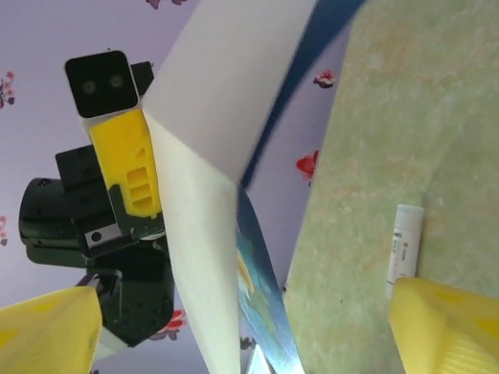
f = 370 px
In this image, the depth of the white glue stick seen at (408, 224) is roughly 38 cm.
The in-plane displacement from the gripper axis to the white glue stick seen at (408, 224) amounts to 17 cm right and 15 cm down.
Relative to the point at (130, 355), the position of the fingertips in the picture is higher.
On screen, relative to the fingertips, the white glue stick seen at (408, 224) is higher.
